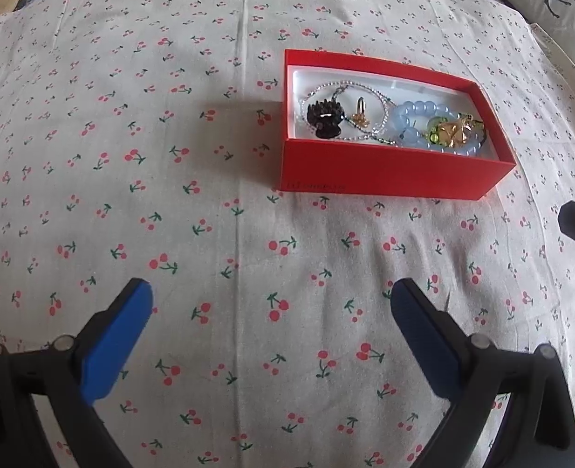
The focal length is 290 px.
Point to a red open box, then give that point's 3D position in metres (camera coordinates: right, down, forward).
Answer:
[380,173], at (0.062, -0.038, 0.179)

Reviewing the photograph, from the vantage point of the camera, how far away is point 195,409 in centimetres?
13.9

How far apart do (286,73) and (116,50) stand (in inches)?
8.63

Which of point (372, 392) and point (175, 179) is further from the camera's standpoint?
point (175, 179)

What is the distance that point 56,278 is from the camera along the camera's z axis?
0.15 m

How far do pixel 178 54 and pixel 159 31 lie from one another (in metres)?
0.06

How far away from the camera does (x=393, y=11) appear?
0.30 metres

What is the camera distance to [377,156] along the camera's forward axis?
16.2 cm

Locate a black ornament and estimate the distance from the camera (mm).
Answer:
(325,117), 167 mm

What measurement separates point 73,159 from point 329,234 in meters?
0.21

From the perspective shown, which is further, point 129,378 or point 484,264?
point 484,264

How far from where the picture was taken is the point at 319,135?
0.557 ft

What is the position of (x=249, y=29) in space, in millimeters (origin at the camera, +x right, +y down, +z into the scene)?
(-38, -219, 250)

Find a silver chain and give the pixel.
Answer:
(328, 87)

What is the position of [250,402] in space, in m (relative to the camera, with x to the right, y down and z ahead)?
(-0.019, 0.098, 0.145)

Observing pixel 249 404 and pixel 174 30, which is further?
pixel 174 30

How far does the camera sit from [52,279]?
15.4 cm

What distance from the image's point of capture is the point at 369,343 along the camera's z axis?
168mm

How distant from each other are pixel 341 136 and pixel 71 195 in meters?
0.20

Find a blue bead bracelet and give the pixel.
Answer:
[414,113]

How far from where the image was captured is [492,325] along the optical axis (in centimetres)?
17.1

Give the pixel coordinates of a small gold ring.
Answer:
(361,106)
